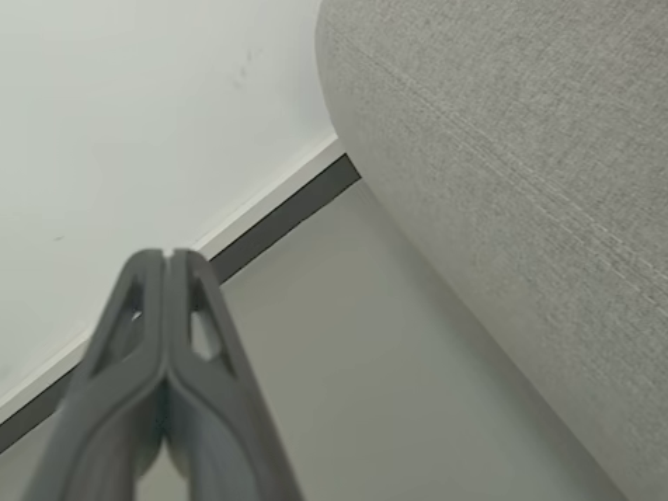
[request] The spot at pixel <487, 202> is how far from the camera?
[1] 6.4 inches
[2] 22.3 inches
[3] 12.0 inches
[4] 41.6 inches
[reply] 3
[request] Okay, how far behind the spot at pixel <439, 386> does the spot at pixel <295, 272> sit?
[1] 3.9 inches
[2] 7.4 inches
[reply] 2
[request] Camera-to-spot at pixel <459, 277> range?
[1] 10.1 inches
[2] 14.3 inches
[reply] 2
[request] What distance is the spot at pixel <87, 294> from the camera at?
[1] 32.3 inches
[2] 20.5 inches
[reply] 1
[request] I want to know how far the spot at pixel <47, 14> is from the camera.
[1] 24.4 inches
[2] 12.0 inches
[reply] 1
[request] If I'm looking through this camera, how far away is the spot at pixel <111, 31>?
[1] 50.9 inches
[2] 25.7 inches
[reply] 2
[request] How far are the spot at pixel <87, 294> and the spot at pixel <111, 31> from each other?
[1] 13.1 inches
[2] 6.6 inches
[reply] 1
